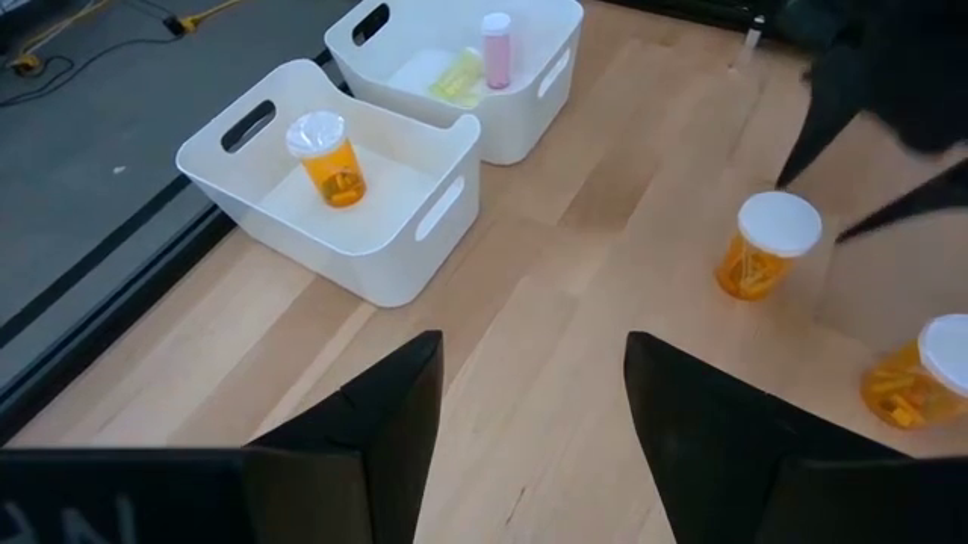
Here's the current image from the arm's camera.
how to center the jaws on the pink bottle at <493, 46>? left or right, up or down, how much
(Unit: centimeters)
left by 0.7, up by 10.1
Along the approach vector, what's the offset from the TCP to the pink bottle at <493, 46> in centimeters?
39.3
